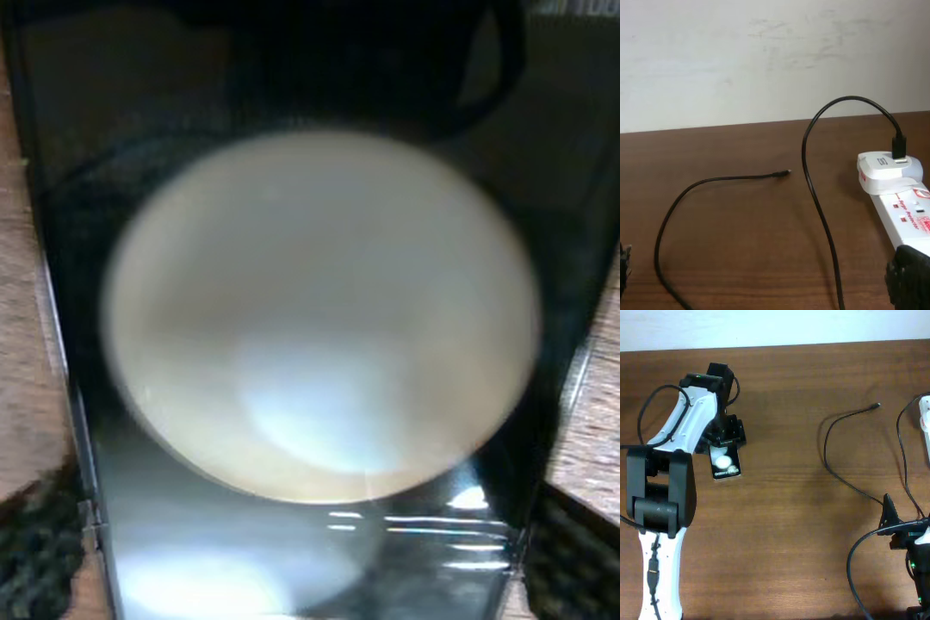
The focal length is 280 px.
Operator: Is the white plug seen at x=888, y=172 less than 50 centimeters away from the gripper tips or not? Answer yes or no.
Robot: Yes.
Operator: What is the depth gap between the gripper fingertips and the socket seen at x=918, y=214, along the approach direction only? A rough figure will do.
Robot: 18 centimeters.
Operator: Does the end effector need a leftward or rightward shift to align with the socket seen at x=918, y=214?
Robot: Right.
